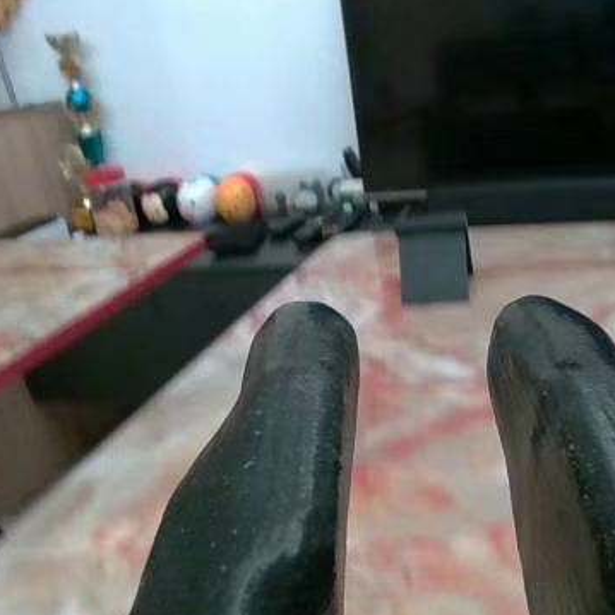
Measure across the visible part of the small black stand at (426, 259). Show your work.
Physical size ≈ 6.6 cm
Edges: (399, 262), (469, 255)
Size in pixels = √((469 − 399)² + (262 − 255)²) = 70 px
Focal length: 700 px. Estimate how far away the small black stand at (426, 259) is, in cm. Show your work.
Distance = focal length × physical size ÷ size in pixels = 700 × 6.6 ÷ 70 = 66.0 cm
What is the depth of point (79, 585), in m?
0.365
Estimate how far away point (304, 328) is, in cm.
9.5
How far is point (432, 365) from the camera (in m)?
0.541
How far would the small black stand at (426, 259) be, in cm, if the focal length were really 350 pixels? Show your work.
Distance = focal length × physical size ÷ size in pixels = 350 × 6.6 ÷ 70 = 33.0 cm
